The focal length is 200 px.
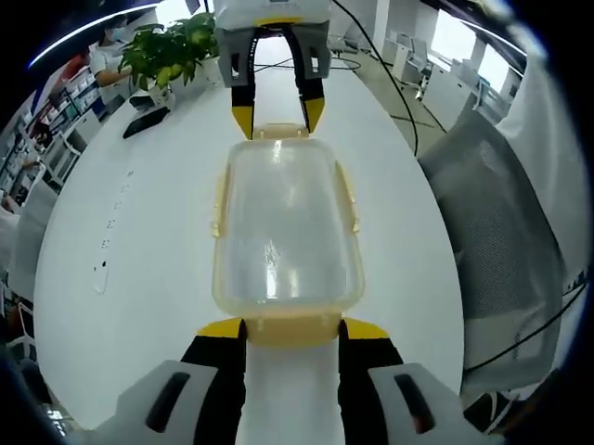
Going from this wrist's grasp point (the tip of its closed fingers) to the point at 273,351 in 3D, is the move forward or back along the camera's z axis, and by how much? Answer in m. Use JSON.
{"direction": "forward", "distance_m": 0.060}

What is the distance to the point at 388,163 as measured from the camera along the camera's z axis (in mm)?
305

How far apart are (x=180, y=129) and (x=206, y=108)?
0.097 metres

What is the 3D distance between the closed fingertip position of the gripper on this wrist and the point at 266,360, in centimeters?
11.1

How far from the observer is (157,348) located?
176mm

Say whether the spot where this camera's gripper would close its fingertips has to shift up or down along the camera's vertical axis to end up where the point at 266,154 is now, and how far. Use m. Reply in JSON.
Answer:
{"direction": "up", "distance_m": 0.125}

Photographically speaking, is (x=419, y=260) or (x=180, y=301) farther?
(x=419, y=260)

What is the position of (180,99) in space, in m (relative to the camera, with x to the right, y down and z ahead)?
(-0.364, -0.421, 0.451)

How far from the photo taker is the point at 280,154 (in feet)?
0.602

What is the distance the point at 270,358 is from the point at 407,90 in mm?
3700

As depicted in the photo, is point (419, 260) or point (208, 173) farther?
point (208, 173)

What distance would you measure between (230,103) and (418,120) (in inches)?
95.09

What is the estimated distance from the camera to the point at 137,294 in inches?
8.14

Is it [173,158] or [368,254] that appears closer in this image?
[368,254]

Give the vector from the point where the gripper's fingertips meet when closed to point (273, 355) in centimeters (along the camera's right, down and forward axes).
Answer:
(-1.9, 8.7, 5.8)

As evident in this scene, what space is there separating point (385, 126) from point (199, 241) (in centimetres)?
43.3

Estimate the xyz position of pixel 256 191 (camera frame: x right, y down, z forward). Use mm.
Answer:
(-34, -35, 177)

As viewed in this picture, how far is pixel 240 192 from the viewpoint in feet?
0.570

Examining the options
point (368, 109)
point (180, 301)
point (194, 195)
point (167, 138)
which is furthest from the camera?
point (368, 109)

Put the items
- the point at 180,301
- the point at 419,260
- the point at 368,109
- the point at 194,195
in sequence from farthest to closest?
1. the point at 368,109
2. the point at 194,195
3. the point at 419,260
4. the point at 180,301

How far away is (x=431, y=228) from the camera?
0.819 ft

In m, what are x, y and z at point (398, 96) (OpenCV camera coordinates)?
(1.542, -1.951, 2.073)

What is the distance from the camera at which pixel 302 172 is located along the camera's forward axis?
18.4cm

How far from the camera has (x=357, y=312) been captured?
0.660ft

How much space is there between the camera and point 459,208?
25.7 centimetres

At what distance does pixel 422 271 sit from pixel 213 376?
0.266m

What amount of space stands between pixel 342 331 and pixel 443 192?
1.128 feet
